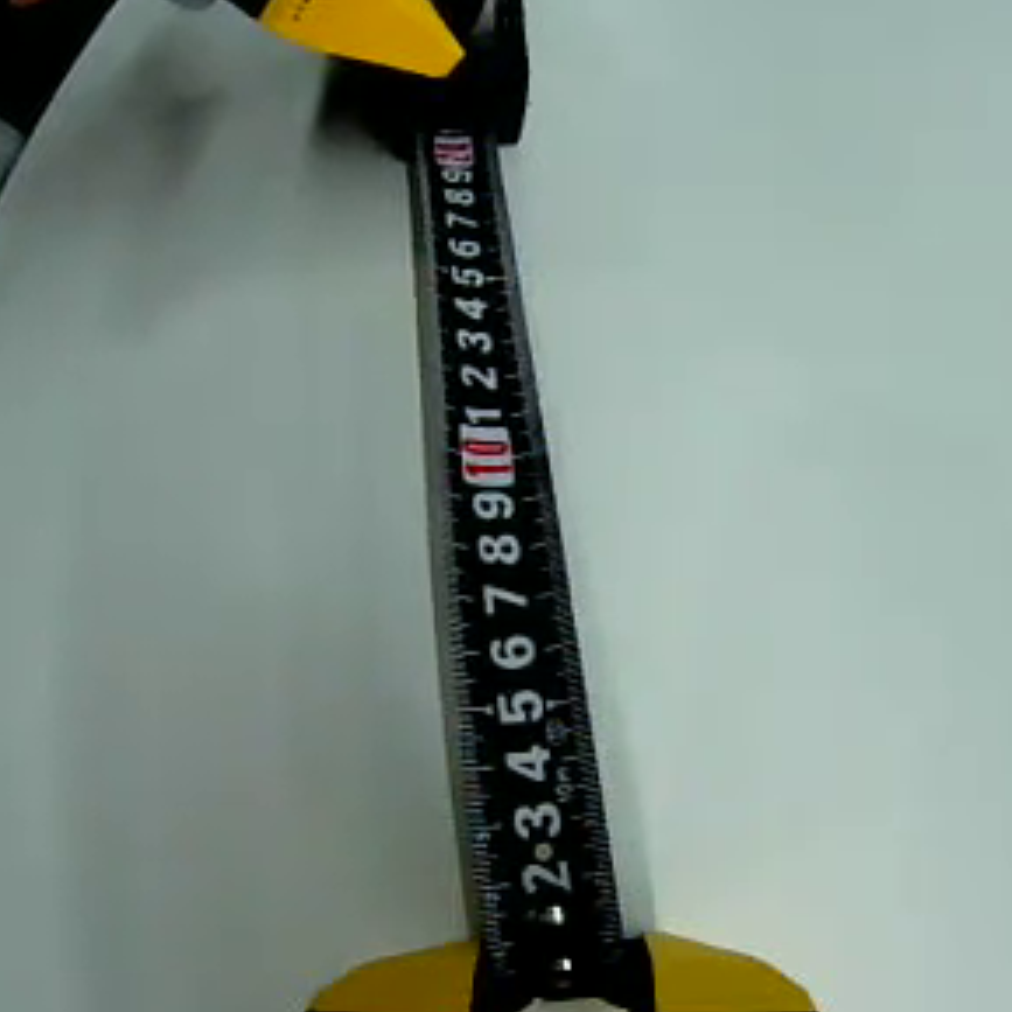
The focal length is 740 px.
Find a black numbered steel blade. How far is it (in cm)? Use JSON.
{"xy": [523, 740], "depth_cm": 11.7}
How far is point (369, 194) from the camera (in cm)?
17.9
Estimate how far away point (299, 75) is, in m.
0.200
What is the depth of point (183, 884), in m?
0.129
